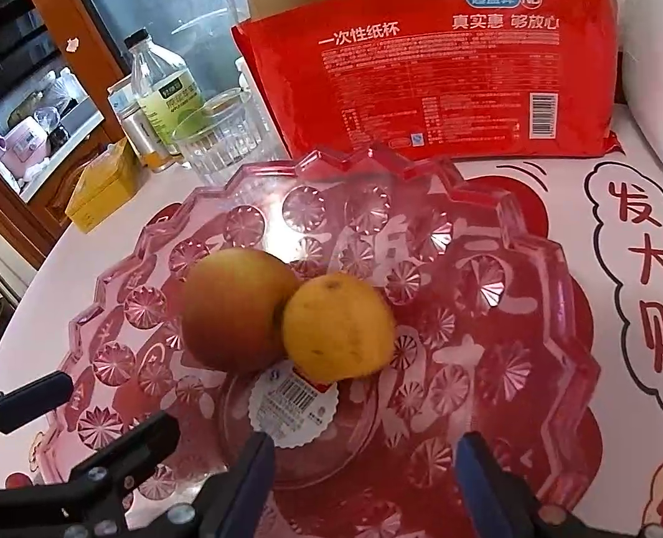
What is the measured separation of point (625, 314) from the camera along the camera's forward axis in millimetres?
169

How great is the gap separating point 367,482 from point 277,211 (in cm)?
17.0

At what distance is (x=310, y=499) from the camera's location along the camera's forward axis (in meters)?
0.161

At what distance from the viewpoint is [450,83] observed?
24.0cm

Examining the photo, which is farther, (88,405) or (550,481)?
(88,405)

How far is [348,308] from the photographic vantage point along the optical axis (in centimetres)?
16.4

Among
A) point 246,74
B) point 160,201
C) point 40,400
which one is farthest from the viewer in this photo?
point 160,201

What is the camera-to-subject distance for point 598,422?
0.457ft

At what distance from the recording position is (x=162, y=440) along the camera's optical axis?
12.8 cm

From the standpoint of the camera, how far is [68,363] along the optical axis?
188mm

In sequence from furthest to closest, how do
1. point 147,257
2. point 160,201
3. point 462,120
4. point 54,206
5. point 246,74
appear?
1. point 54,206
2. point 160,201
3. point 246,74
4. point 462,120
5. point 147,257

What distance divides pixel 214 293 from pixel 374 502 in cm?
12.8

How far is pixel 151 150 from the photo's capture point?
1.567 feet

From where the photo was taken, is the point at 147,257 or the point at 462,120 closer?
the point at 147,257

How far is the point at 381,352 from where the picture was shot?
6.54 inches

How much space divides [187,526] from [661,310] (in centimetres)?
24.9

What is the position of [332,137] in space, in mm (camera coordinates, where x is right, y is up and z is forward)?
(-1, 106, 293)

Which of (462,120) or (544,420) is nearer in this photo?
(544,420)

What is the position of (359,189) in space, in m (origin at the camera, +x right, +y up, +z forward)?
(0.016, 0.047, 0.220)

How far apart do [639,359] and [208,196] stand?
0.920ft

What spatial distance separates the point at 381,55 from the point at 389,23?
2.5 cm

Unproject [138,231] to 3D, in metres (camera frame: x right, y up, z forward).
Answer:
(-0.224, 0.052, 0.403)

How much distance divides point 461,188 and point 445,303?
0.057 m
